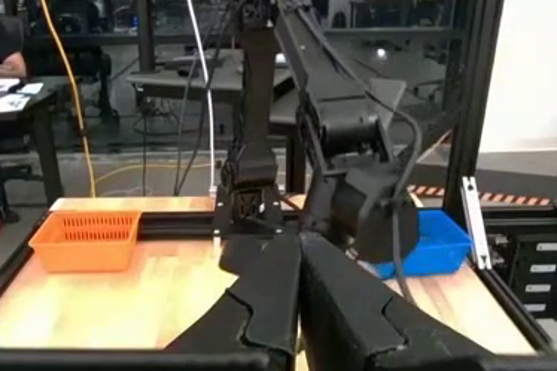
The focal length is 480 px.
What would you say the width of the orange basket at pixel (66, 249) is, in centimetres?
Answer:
16
